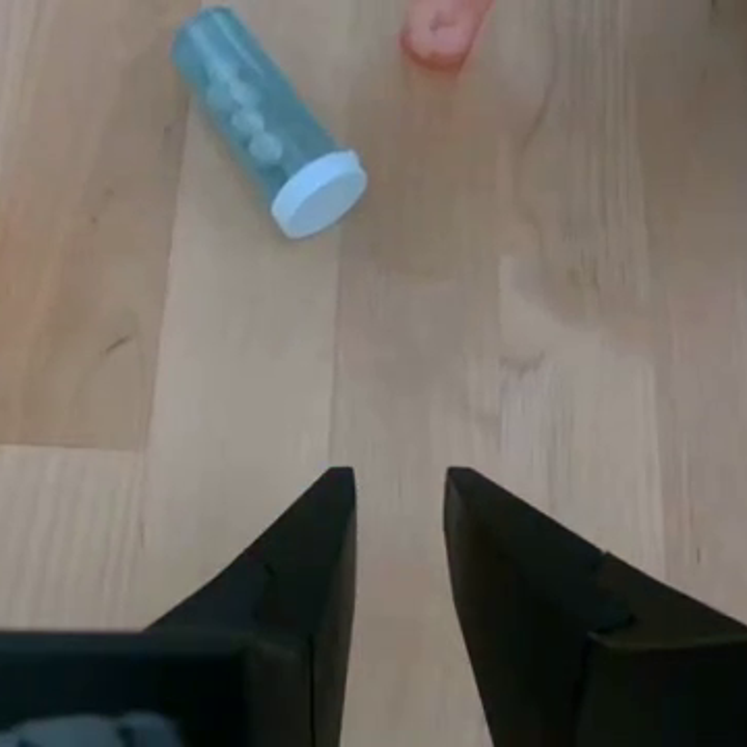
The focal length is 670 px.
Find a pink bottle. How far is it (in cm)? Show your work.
Pixel: (438, 48)
Endpoints: (401, 35), (476, 35)
Apparent size = 476 − 401 = 75 px
Physical size ≈ 2.4 cm
Distance = focal length × physical size ÷ apparent size = 670 × 2.4 ÷ 75 = 21.4 cm
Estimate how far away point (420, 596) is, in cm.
17.1
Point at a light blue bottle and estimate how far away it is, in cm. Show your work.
Pixel: (310, 175)
Endpoints: (229, 142), (297, 98)
Apparent size = √((297 − 229)² + (142 − 98)²) = 81 px
Physical size ≈ 2.1 cm
Distance = focal length × physical size ÷ apparent size = 670 × 2.1 ÷ 81 = 17.4 cm
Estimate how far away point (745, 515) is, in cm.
18.7
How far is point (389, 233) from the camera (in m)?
0.194
